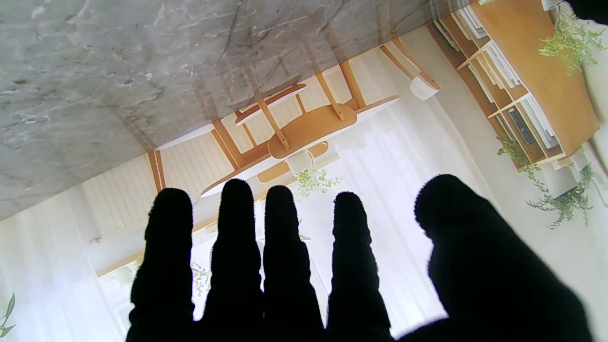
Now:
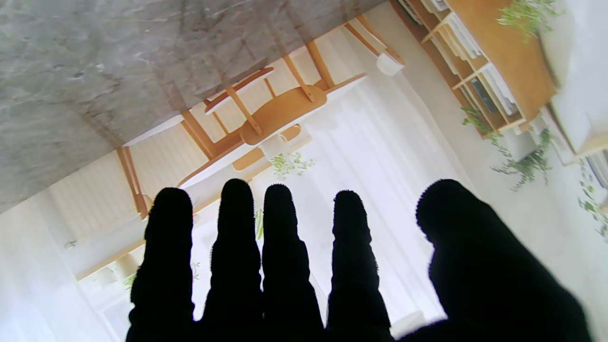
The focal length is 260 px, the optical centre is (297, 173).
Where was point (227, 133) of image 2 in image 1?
[255, 145]
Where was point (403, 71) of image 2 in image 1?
[436, 96]
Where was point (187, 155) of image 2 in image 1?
[214, 163]
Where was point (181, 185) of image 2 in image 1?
[205, 192]
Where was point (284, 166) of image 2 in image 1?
[309, 182]
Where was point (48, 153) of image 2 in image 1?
[87, 152]
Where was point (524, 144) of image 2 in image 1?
[564, 180]
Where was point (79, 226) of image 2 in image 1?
[105, 224]
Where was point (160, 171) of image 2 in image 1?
[187, 177]
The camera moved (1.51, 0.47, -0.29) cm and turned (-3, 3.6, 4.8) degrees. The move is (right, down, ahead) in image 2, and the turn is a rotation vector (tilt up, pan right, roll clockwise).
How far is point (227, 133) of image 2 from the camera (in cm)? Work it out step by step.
Match in image 1: (255, 145)
Lens distortion: small
Corrected for the turn = (255, 145) rotated by (3, -3.6, -4.8) degrees = (235, 135)
Shift in x = 235 - 227 = 8 px, too small to triangulate
Estimated depth: about 49.0 cm
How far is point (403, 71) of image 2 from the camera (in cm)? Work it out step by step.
Match in image 1: (436, 96)
Lens distortion: small
Corrected for the turn = (436, 96) rotated by (3, -3.6, -4.8) degrees = (411, 73)
Shift in x = 411 - 403 = 8 px, too small to triangulate
Estimated depth: about 50.7 cm
